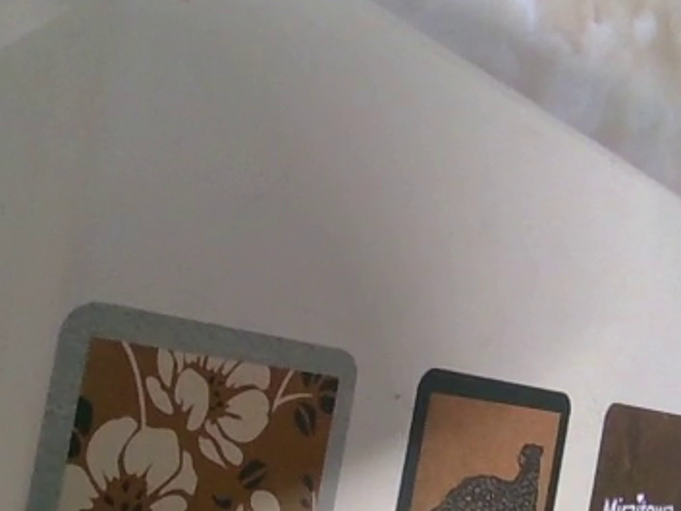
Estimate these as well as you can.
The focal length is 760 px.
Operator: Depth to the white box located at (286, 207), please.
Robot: 8.9 cm.
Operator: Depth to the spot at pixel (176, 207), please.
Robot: 7.9 cm.
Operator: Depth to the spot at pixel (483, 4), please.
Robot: 24.5 cm.
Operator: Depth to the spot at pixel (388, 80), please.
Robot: 9.9 cm.
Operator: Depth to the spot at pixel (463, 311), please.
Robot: 10.9 cm.
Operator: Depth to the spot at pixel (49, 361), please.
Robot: 7.1 cm.
